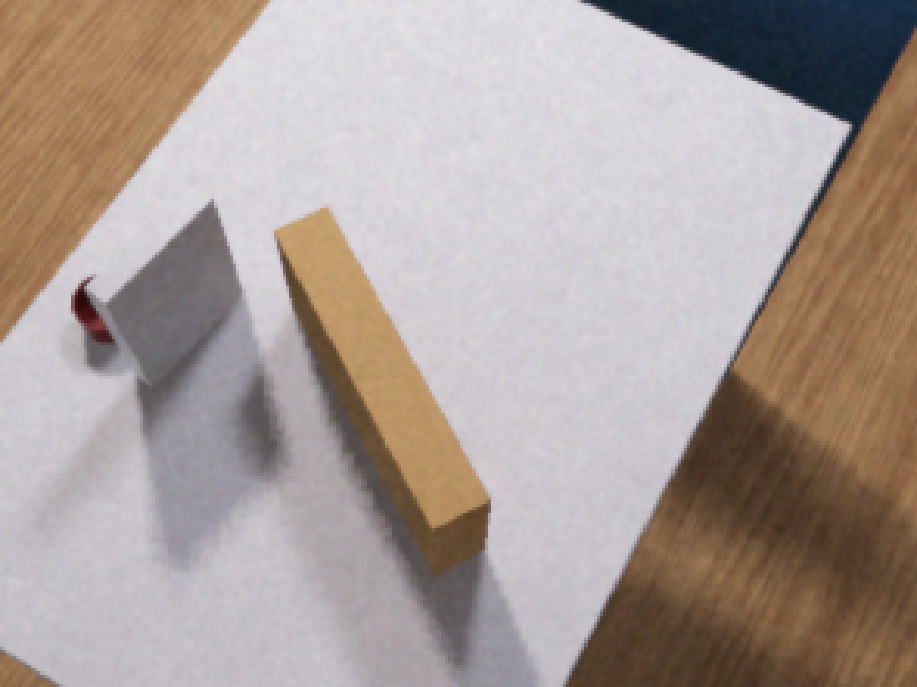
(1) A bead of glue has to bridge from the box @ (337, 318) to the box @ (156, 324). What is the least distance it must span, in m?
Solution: Roughly 0.039 meters.
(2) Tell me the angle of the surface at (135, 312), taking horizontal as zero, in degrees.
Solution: Roughly 90°.
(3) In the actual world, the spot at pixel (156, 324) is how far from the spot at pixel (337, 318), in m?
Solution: Roughly 0.146 meters.
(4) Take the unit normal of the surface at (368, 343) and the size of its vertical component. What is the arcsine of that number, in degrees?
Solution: Roughly 90°.
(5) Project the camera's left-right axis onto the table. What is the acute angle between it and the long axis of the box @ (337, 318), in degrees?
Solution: Roughly 62°.
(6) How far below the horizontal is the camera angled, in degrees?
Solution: Roughly 67°.
